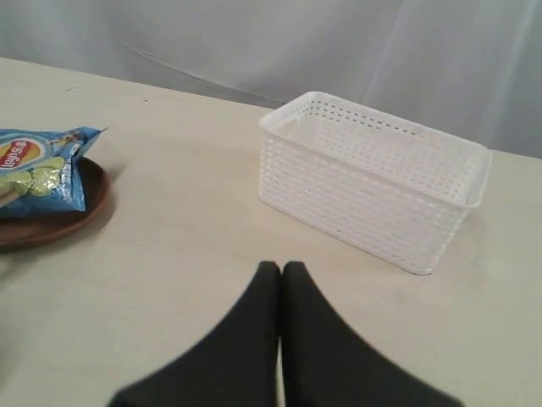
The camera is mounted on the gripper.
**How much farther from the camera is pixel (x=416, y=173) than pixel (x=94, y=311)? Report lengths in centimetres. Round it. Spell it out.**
Twenty-one centimetres.

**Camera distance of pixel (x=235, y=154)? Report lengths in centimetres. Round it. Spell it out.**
Fifty-four centimetres.

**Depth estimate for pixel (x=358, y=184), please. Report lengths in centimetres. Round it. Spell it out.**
Thirty-eight centimetres.

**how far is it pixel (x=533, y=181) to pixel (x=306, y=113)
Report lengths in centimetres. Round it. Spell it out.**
Thirty-four centimetres.

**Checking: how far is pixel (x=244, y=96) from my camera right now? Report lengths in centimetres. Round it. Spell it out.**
One hundred four centimetres.

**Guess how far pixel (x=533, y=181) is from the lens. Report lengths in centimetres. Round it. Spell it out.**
Fifty-nine centimetres.

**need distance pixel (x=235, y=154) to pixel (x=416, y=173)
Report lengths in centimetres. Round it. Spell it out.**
Twenty-three centimetres.

